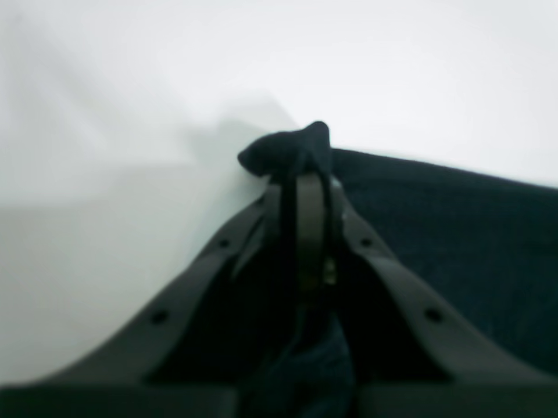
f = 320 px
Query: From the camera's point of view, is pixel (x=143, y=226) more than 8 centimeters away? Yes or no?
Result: Yes.
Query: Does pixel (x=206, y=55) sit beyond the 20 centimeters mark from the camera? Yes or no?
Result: No.
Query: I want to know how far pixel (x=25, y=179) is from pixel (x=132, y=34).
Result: 6.6 centimeters.
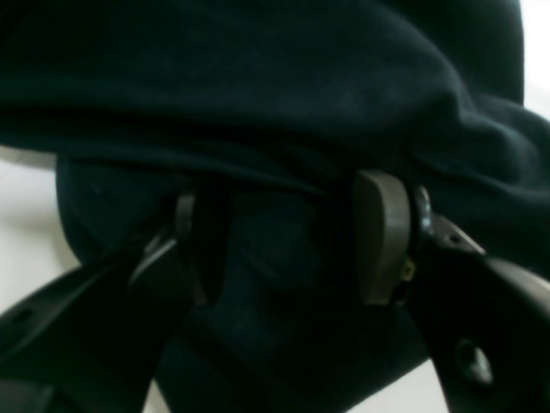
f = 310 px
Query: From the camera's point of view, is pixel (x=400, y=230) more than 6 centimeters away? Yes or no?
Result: Yes.
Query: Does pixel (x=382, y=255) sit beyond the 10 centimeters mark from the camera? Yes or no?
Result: No.
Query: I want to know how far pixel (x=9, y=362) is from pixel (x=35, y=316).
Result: 1.0 centimeters.
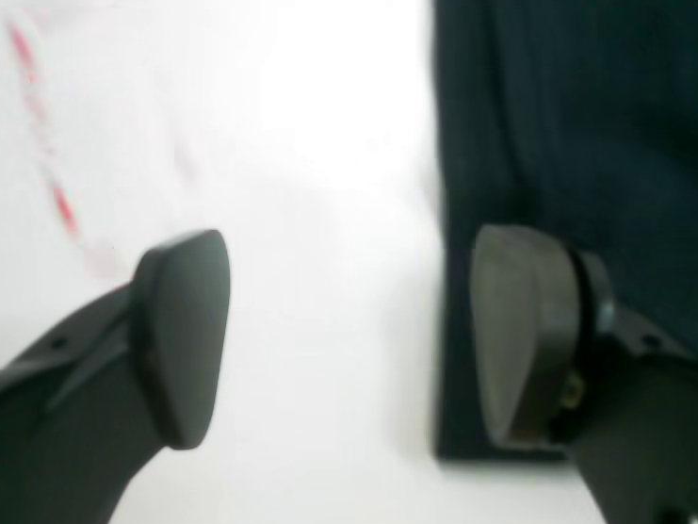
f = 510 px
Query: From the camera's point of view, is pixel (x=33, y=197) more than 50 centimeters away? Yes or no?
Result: No.
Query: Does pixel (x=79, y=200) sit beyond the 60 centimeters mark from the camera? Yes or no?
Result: No.
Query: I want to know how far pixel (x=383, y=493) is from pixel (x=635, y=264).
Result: 14.3 centimeters.
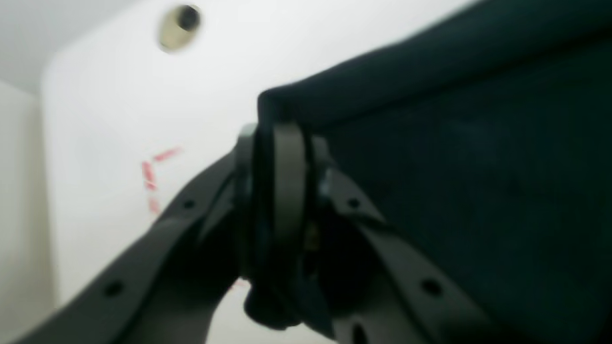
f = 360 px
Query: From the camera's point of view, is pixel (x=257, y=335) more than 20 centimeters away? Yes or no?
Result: Yes.
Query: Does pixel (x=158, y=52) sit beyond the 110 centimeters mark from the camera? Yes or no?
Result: No.
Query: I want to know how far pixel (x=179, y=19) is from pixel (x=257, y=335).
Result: 39.3 centimeters.
